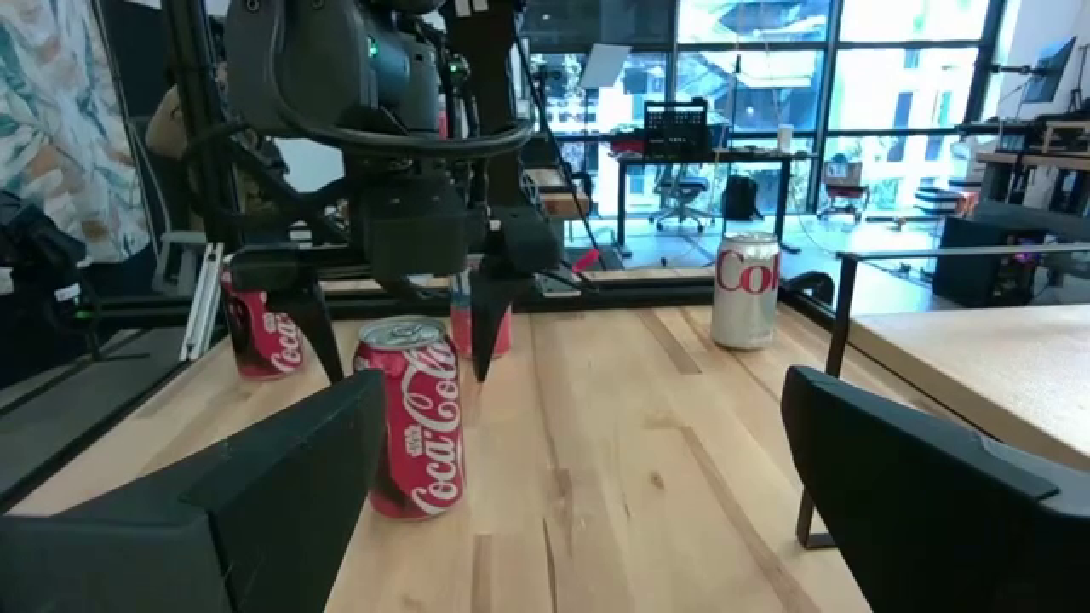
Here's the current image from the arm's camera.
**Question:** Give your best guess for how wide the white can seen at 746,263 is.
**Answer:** 2.5 inches

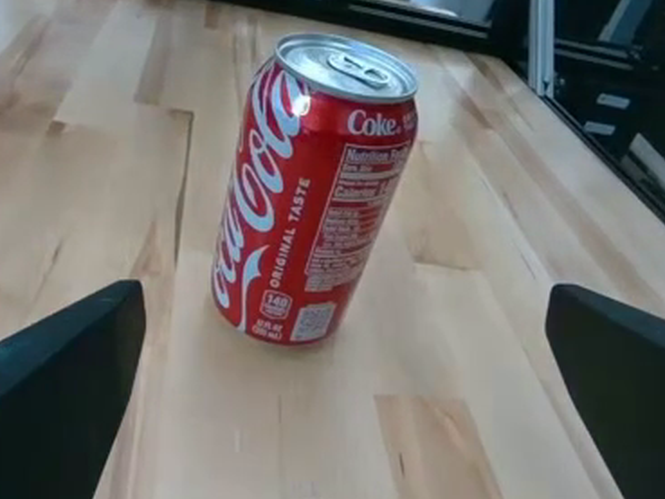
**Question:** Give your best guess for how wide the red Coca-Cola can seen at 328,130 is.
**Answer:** 2.4 inches

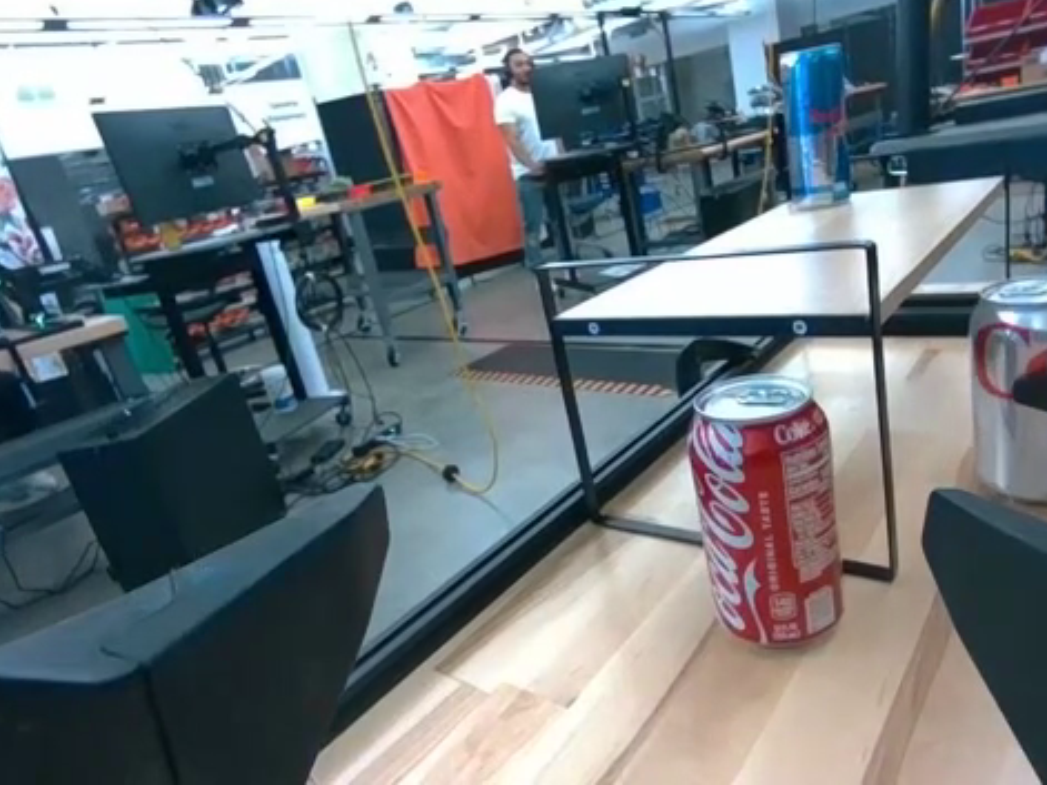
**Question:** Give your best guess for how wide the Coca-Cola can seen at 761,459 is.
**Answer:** 2.4 inches

